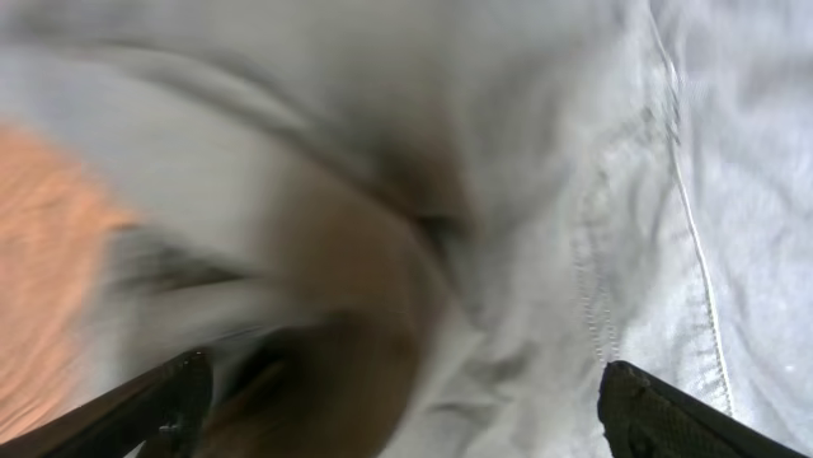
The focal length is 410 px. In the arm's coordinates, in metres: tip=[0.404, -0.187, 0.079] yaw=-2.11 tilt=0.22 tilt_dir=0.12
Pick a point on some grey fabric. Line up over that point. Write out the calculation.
Grey fabric: pixel (510, 171)
Going straight down, the gripper lands at: (431, 260)
Error right in the picture ≈ 0.029 m
Error up in the picture ≈ 0.037 m
Picture right, in the arm's axes = (cos(yaw), sin(yaw)) = (cos(-2.11), sin(-2.11)) = (-0.513, -0.858)
Picture up, in the arm's axes = (-sin(yaw), cos(yaw)) = (0.858, -0.513)
Move = error right × picture right + error up × picture up = 0.029 × (-0.513, -0.858) + 0.037 × (0.858, -0.513) = (0.017, -0.044) m
New position = tip + move = (0.404, -0.187) + (0.017, -0.044) = (0.421, -0.231) m
Length of the move = √(0.017² + (-0.044)²) = 0.047 m
Already lined up (within 0.02 m)? 0.047 ≥ 0.02, so no
